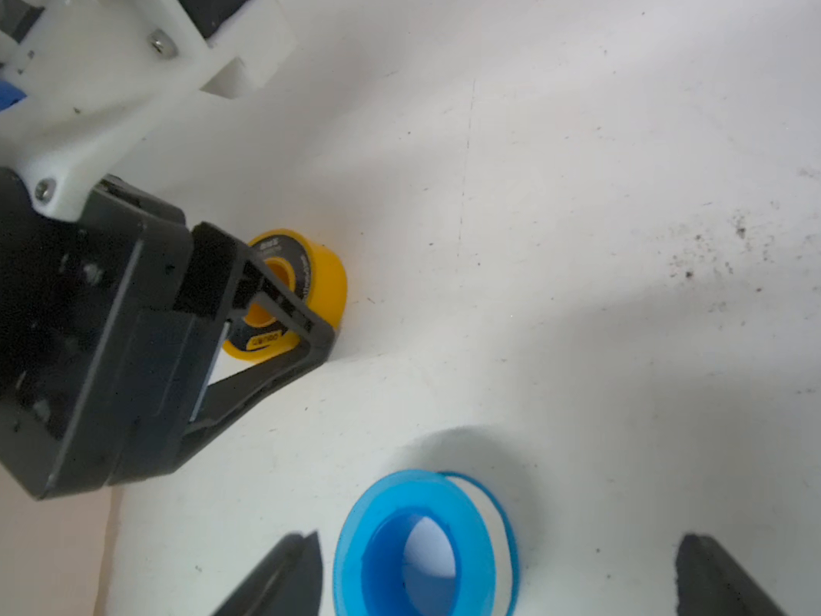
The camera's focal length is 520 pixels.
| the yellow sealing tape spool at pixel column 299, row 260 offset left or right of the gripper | left by 8 centimetres |
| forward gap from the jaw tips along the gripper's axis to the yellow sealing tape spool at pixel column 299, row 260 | 13 centimetres |
